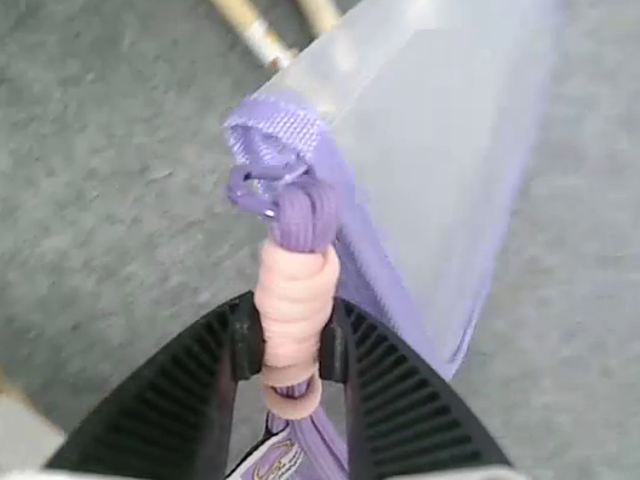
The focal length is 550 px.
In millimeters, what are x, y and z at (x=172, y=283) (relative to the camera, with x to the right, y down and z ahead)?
(-68, 20, 255)

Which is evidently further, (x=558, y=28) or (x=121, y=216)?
(x=558, y=28)

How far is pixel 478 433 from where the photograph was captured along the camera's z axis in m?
0.090

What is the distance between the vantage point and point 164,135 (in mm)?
247

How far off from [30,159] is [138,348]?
0.094 meters

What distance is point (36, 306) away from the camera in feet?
0.763

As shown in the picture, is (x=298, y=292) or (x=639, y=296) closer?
(x=298, y=292)

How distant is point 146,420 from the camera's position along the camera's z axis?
9.2cm

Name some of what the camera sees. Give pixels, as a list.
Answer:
- pouch (450, 138)

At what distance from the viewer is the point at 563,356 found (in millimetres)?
361

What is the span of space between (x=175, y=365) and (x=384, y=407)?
4.0 cm

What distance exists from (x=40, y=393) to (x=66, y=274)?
51 millimetres

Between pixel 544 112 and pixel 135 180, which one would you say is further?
pixel 544 112

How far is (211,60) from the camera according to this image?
25.2cm

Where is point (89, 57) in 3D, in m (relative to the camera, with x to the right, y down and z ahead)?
(-0.098, -0.078, 0.231)

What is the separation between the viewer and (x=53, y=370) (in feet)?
0.779

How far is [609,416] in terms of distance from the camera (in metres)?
0.383

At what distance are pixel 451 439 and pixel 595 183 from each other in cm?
32.0
